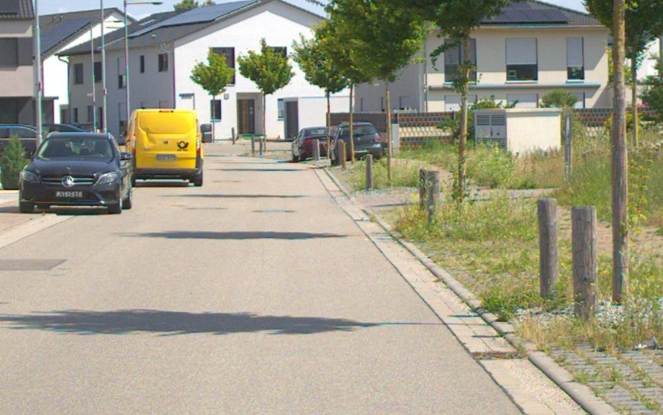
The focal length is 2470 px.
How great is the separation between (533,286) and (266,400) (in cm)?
809

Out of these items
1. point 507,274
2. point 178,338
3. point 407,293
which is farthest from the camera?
point 507,274

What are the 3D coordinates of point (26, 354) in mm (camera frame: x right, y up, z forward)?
(-2043, -974, 16575)

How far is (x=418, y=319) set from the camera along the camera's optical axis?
1948 centimetres

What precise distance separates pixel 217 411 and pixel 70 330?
17.3 ft

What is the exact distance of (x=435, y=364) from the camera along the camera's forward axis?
1588 centimetres

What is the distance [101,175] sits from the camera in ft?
143

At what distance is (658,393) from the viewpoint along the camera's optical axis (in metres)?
13.7

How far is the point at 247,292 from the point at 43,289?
6.14 ft

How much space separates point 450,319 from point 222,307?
2290mm

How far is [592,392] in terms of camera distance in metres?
14.1

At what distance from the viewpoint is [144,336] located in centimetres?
1786

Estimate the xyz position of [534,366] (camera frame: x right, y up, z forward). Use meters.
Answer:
(1.30, -1.01, 15.78)

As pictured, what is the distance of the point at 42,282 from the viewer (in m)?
23.8

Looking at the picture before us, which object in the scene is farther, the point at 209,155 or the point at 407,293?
the point at 209,155

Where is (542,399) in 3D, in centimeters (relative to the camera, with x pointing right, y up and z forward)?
(119, -108, 1397)

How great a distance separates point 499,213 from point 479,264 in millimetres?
6183

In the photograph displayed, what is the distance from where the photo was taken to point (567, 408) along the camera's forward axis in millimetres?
13407

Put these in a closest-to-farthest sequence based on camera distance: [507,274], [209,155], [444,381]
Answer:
[444,381], [507,274], [209,155]

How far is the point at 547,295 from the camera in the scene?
2020 cm

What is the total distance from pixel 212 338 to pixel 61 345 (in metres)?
1.21

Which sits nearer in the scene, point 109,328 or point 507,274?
point 109,328

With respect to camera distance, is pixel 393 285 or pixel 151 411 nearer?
pixel 151 411
